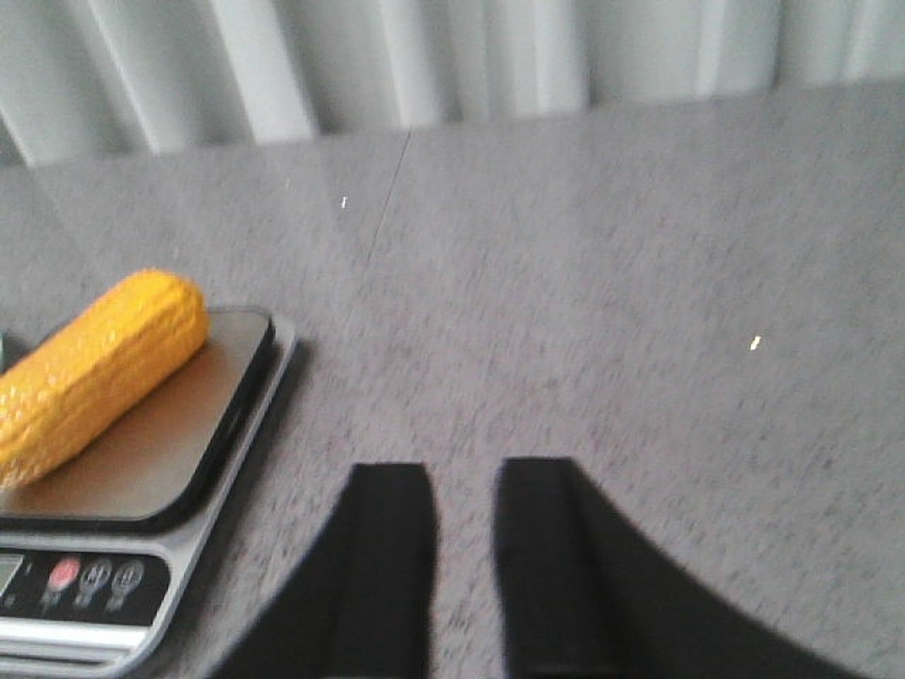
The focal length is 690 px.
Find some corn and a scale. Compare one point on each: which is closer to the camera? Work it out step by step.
Corn: at (143, 328), depth ≈ 32.9 cm
Scale: at (102, 541), depth ≈ 29.8 cm
Depths: 29.8 < 32.9
Closer to the camera: scale
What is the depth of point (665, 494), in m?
0.306
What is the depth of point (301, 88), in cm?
65.9
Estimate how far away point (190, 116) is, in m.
0.701
